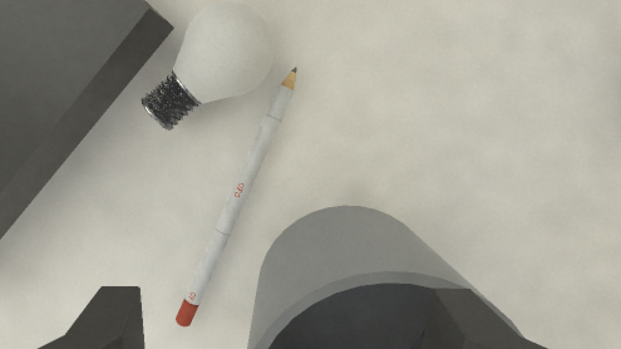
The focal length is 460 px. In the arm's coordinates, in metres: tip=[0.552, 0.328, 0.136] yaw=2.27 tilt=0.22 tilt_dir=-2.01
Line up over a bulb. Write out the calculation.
Bulb: pixel (213, 62)
Going straight down, the gripper lands at: (284, 224)
Gap right in the image ≈ -0.026 m
Gap up in the image ≈ 0.064 m
Image right, in the arm's axes = (cos(yaw), sin(yaw)) = (cos(2.27), sin(2.27)) = (-0.644, 0.765)
Image up, in the arm's axes = (-sin(yaw), cos(yaw)) = (-0.765, -0.644)
Move = gap right × image right + gap up × image up = -0.026 × (-0.644, 0.765) + 0.064 × (-0.765, -0.644) = (-0.032, -0.061) m
Target = tip + move = (0.552, 0.328) + (-0.032, -0.061) = (0.520, 0.267) m
Length of the move = √((-0.032)² + (-0.061)²) = 0.069 m
Lined up before moving (within 0.02 m)? 0.069 ≥ 0.02, so no
